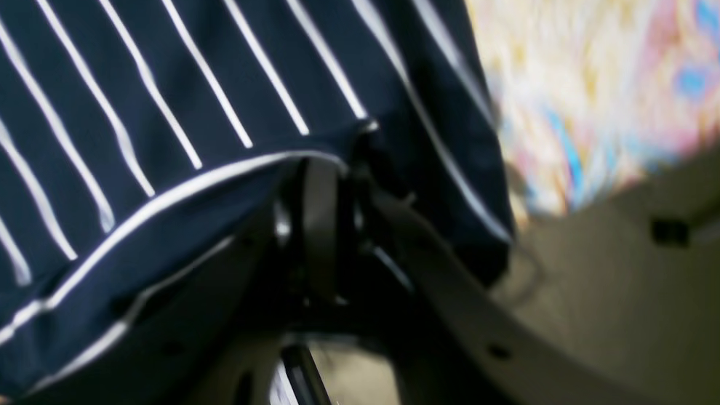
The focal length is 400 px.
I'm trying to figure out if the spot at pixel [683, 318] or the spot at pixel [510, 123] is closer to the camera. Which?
the spot at pixel [510, 123]
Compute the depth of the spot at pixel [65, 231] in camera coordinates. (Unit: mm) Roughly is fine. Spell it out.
one hundred eighty-three millimetres
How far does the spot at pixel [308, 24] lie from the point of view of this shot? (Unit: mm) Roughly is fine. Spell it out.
one hundred seventy-seven millimetres
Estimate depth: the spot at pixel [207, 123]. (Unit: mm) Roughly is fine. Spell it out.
one hundred eighty millimetres
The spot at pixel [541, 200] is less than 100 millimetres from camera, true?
no
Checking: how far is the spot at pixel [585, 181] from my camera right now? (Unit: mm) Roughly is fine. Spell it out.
one hundred ninety-nine millimetres
